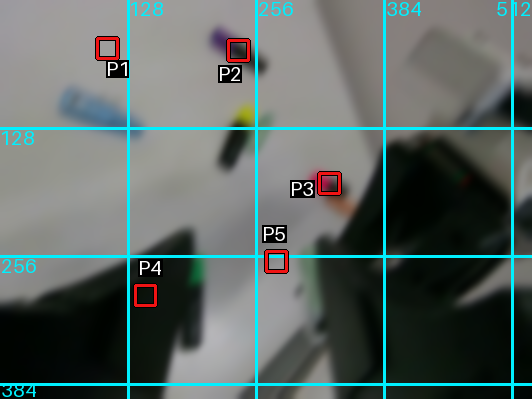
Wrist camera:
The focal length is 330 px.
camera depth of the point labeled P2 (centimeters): 50.1
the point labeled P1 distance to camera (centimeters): 37.1
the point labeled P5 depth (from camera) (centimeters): 49.2
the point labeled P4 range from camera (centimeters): 9.2
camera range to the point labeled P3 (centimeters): 60.1
